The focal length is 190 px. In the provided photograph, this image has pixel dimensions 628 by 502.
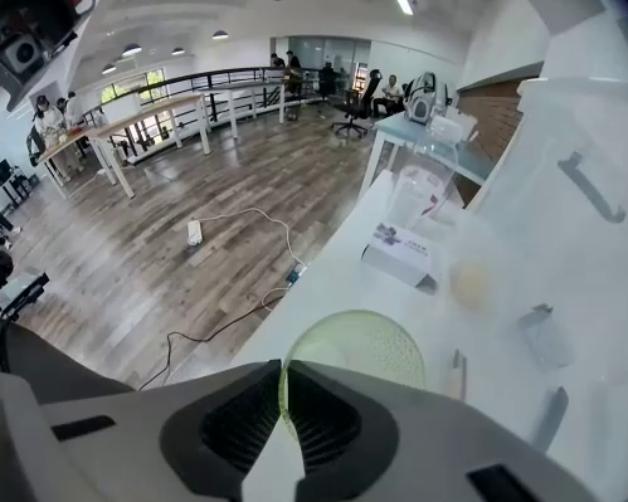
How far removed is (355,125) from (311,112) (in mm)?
1376

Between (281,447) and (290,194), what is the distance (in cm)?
175.5

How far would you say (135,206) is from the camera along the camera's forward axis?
4.553 ft

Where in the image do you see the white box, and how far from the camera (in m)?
[402, 257], 0.245 m

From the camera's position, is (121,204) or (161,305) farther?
(121,204)

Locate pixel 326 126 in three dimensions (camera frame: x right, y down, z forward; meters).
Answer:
(0.287, -2.297, 3.249)

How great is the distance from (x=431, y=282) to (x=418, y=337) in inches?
3.65

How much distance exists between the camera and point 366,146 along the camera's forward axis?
2810 millimetres

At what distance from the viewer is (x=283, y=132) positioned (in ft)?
9.216

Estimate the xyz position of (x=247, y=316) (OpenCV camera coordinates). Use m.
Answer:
(-0.365, 0.362, 0.960)

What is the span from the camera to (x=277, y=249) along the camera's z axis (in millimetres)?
1283

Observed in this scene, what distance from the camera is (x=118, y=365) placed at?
24.01 inches

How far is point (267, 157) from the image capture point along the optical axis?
7.120ft

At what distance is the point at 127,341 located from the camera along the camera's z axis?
70.5 centimetres

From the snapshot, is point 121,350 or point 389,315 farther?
point 121,350

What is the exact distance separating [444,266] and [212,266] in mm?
1214

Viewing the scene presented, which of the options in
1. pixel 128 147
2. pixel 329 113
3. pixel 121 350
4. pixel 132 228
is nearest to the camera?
pixel 121 350

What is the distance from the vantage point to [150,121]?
1.985 metres
